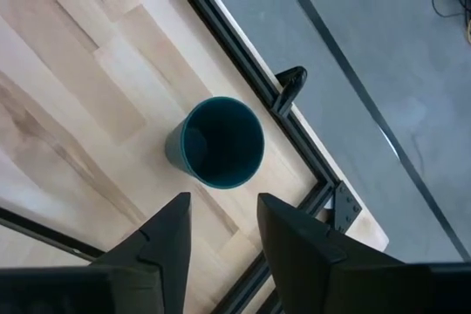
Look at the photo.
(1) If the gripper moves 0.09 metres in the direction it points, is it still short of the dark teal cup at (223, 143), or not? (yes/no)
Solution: yes
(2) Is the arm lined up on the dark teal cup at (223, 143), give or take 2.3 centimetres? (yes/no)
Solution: no
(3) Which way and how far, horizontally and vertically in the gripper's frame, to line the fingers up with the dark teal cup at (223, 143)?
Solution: right by 0.011 metres, down by 0.047 metres
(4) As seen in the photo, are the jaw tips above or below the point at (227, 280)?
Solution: above
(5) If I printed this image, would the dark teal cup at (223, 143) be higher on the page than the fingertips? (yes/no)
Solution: yes
